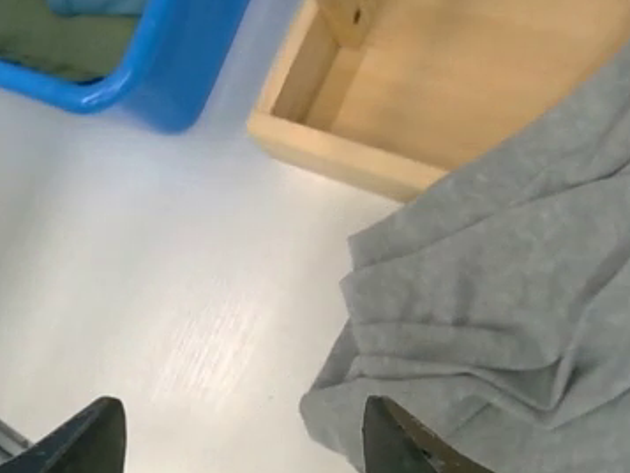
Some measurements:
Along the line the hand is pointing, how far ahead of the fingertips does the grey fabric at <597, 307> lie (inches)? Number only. 5.7
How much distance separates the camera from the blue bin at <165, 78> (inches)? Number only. 18.7
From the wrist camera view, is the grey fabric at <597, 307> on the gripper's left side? No.
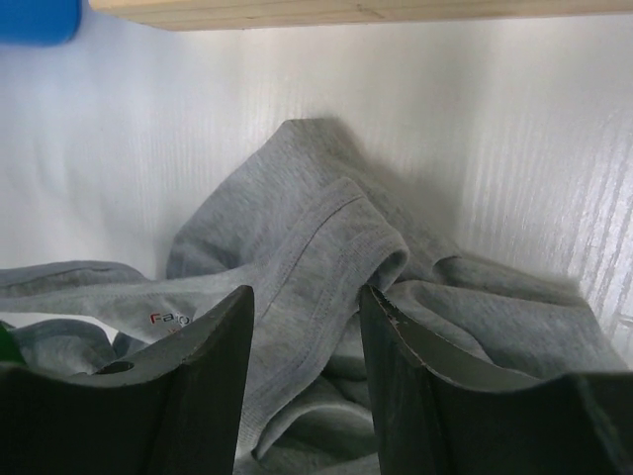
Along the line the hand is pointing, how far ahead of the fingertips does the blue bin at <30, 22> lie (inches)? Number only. 6.5
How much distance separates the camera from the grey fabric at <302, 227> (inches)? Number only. 6.6
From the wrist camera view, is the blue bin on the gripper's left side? Yes.
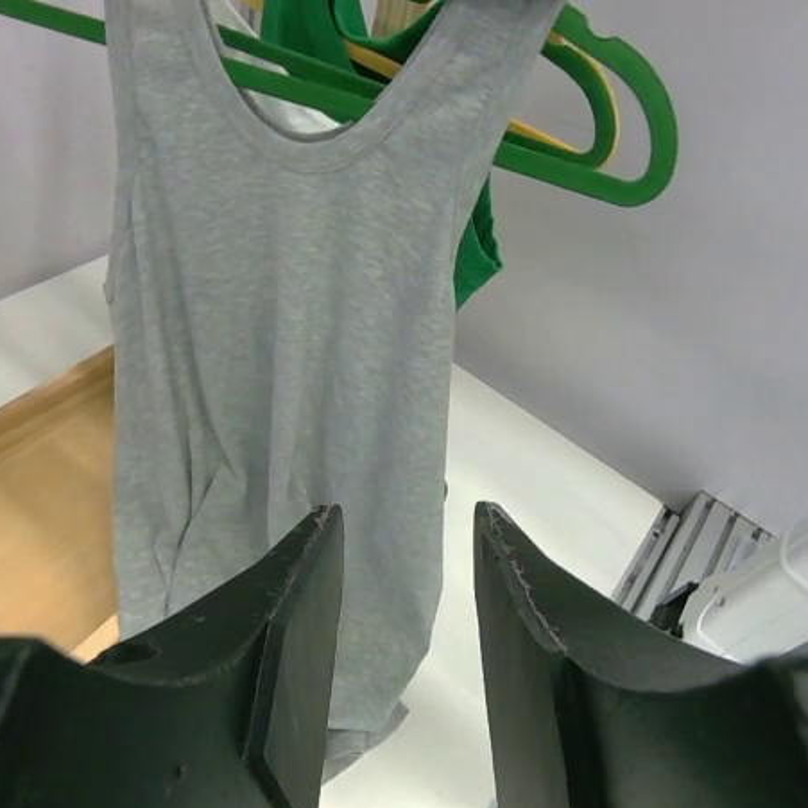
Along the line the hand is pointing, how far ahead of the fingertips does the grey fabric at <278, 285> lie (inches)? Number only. 10.1
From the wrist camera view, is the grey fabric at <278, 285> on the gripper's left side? Yes.
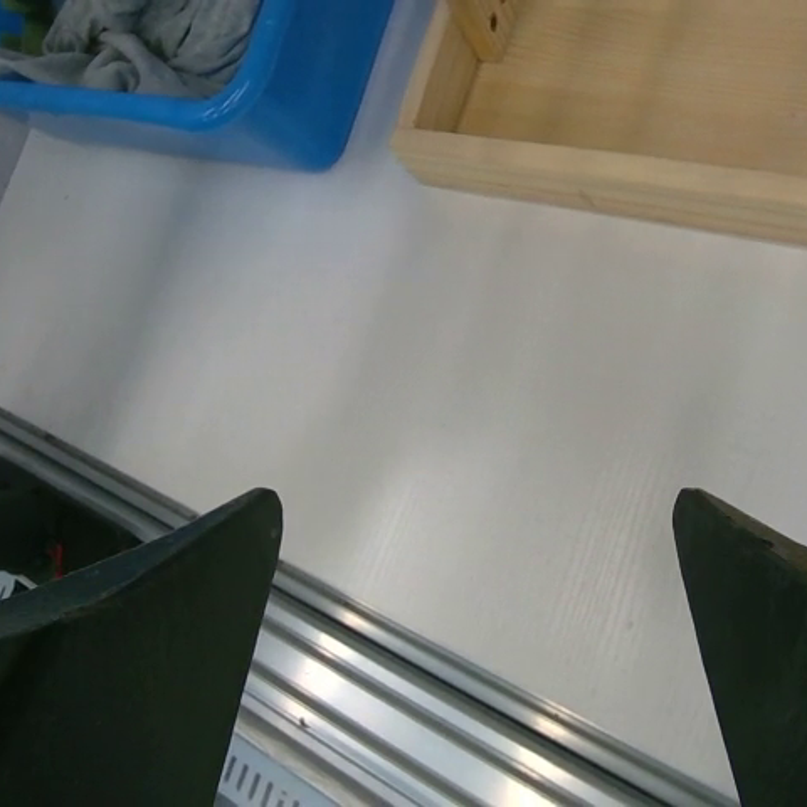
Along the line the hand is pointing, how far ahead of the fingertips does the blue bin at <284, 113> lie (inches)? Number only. 13.2
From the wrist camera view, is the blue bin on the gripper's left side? Yes.
